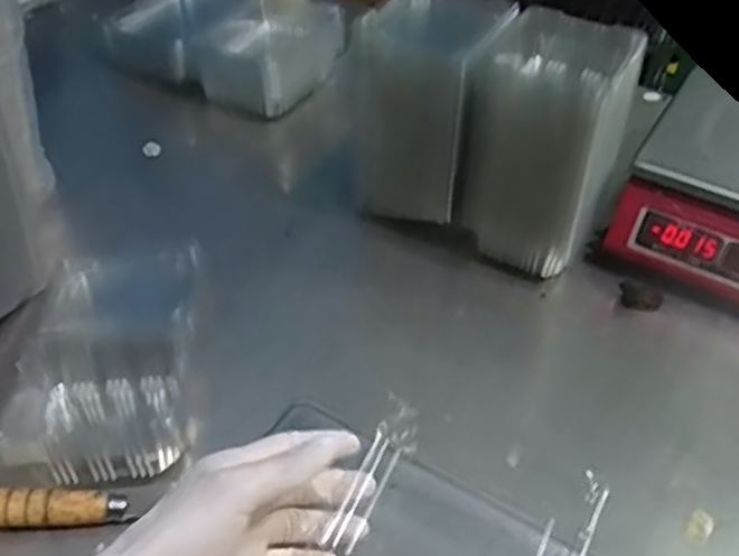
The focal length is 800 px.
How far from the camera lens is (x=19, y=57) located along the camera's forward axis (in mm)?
772

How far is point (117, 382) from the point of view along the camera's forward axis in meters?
0.648

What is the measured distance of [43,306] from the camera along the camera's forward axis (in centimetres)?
70.4

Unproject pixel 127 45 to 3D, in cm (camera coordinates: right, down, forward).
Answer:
(-30.6, -29.3, 102.3)

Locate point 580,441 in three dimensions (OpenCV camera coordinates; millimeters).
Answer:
(171, 132, 647)

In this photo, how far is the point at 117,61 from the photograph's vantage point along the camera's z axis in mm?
1019

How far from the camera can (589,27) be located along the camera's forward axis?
730 mm

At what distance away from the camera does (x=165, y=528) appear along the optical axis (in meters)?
0.345

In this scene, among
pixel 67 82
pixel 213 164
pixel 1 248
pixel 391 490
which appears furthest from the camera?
pixel 67 82

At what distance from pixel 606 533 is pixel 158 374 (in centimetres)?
36.5

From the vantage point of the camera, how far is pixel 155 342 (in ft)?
2.139

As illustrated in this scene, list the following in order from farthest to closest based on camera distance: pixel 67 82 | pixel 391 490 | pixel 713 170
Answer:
pixel 67 82
pixel 713 170
pixel 391 490

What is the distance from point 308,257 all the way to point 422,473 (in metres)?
0.341

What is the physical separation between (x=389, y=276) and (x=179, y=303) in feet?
0.671

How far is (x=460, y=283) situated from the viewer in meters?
0.777

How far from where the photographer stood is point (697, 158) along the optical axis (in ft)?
2.449

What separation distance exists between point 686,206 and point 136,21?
715 mm

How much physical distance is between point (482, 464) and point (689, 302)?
28.7 centimetres

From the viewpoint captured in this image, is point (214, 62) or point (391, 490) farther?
point (214, 62)

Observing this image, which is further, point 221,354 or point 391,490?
point 221,354

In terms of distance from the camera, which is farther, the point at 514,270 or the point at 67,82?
the point at 67,82

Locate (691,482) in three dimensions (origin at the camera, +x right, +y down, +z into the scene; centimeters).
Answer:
(24.5, 15.6, 60.7)

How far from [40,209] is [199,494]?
568mm
